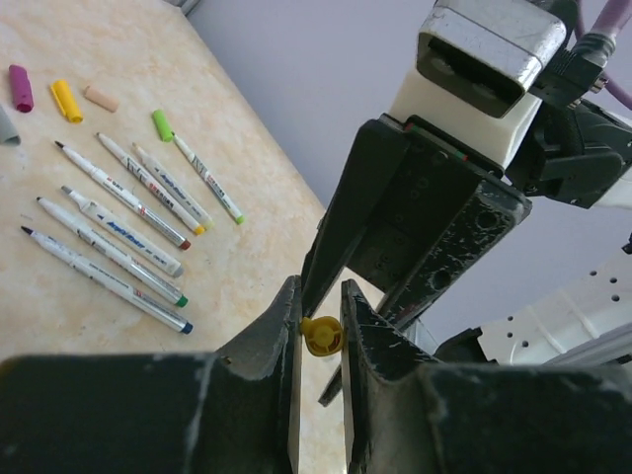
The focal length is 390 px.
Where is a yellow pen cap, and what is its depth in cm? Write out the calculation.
Pixel: (60, 88)
Edge pixels: (56, 81), (76, 123)
Span in the image = √((76 − 56)² + (123 − 81)²) = 47 px
Physical span ≈ 4.2 cm
Depth = focal length × physical span ÷ span in the image = 390 × 4.2 ÷ 47 = 34.9 cm
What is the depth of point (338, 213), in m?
0.181
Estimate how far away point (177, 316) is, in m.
0.303
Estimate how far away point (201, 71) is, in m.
0.639
